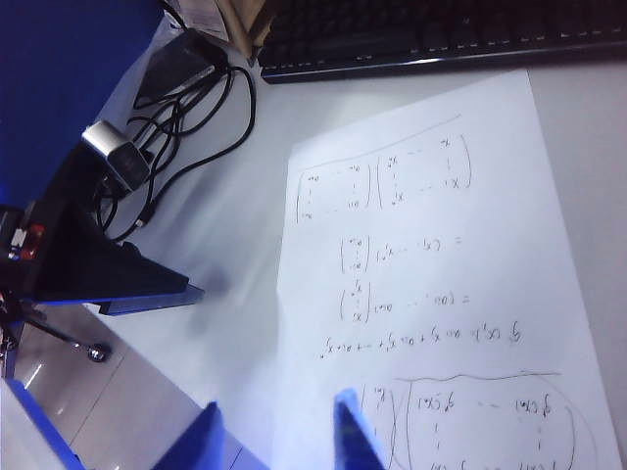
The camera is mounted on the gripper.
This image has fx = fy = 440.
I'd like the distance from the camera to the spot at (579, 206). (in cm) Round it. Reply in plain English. The distance from the camera to the spot at (579, 206) is 28 cm.
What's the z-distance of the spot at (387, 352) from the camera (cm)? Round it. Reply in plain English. From where the picture was taken, the spot at (387, 352) is about 30 cm away.
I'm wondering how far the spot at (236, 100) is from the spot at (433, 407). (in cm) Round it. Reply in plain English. As the crow flies, the spot at (433, 407) to the spot at (236, 100) is 39 cm.
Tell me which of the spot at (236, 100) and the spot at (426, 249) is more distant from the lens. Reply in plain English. Looking at the spot at (236, 100) and the spot at (426, 249), the one further back is the spot at (236, 100).
